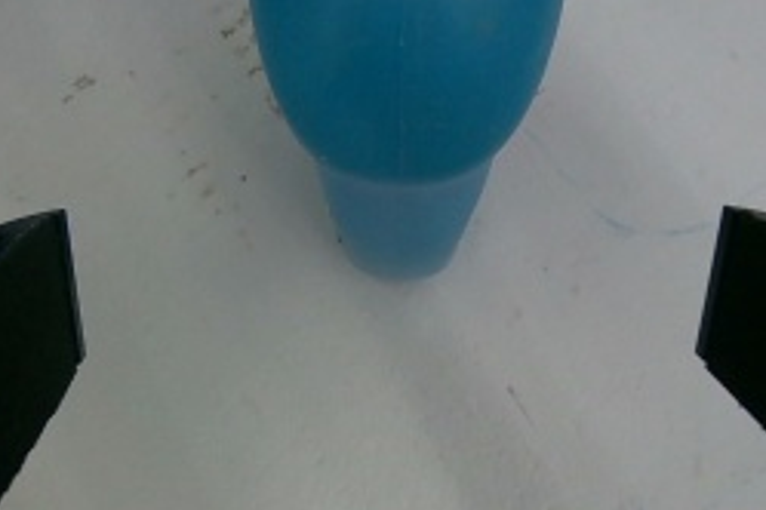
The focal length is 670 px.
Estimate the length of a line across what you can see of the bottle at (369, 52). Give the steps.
Real size ~ 4.4 cm
Edges: (263, 52), (549, 52)
Apparent size = 549 - 263 = 286 px
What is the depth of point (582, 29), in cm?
26.3
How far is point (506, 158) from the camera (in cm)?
25.5
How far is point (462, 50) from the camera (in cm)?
9.5
